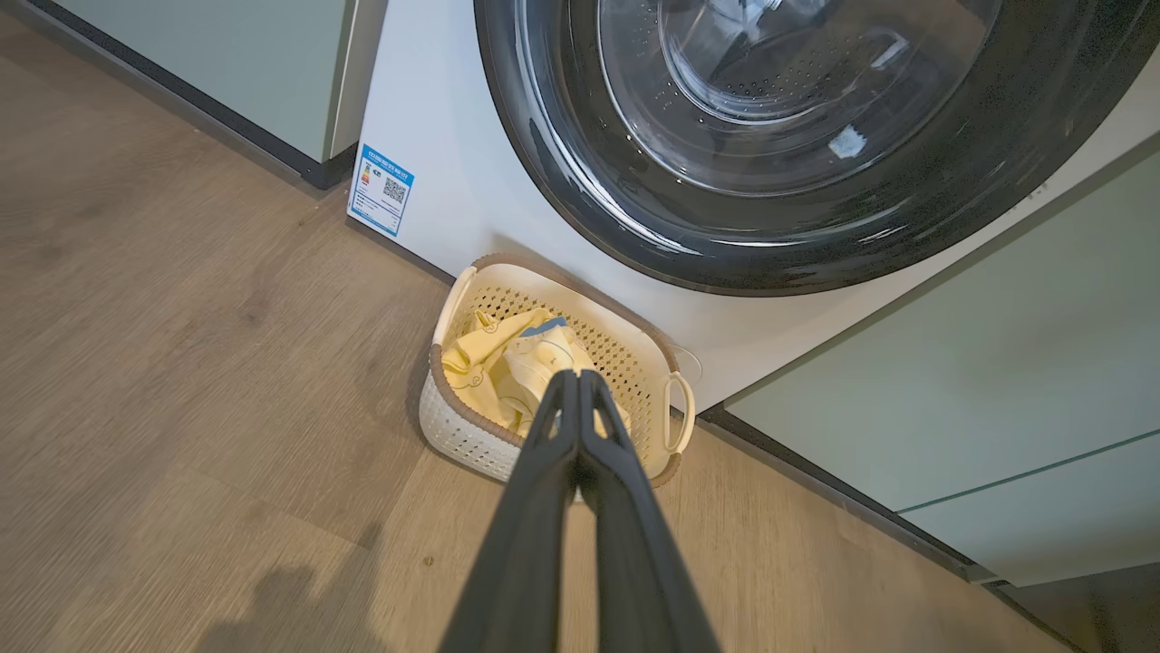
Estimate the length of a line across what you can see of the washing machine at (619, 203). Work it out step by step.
True span ~ 73.8 cm
Opposite edges: (349, 203), (1046, 203)
Span in the image = 1046 - 349 = 697 px
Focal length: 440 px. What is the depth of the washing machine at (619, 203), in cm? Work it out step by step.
Distance from the camera = focal length * true span / span in the image = 440 * 73.8 / 697 = 46.6 cm
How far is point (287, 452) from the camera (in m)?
0.431
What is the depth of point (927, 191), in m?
0.362
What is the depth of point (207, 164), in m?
0.570
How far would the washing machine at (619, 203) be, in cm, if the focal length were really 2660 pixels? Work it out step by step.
Distance from the camera = focal length * true span / span in the image = 2660 * 73.8 / 697 = 281.6 cm
